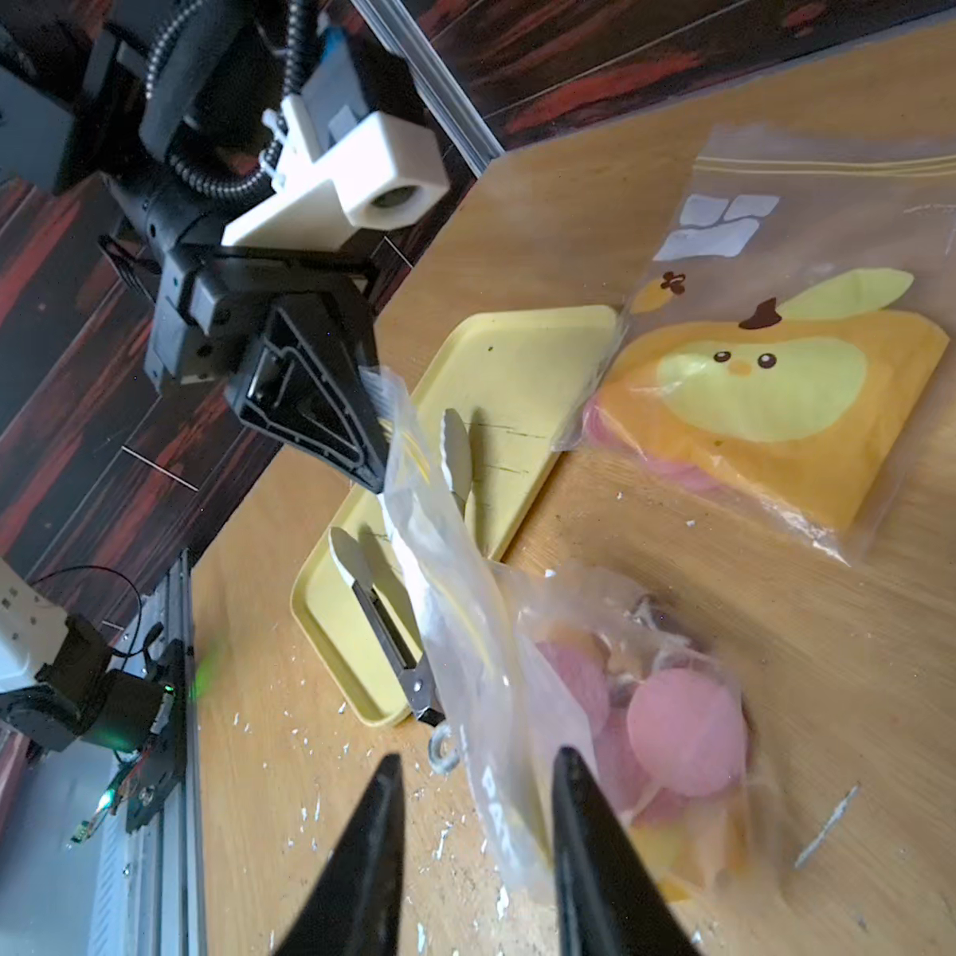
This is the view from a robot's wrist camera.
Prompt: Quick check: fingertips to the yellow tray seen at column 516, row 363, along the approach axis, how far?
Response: 369 millimetres

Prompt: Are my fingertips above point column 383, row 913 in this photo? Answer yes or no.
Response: yes

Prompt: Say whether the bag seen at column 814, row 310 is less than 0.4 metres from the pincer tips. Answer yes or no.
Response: yes

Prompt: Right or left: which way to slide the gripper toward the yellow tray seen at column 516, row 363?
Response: right

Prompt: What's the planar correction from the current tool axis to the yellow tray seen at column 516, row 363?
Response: right by 39 millimetres, down by 34 millimetres

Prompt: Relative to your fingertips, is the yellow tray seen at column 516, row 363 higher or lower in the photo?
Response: higher

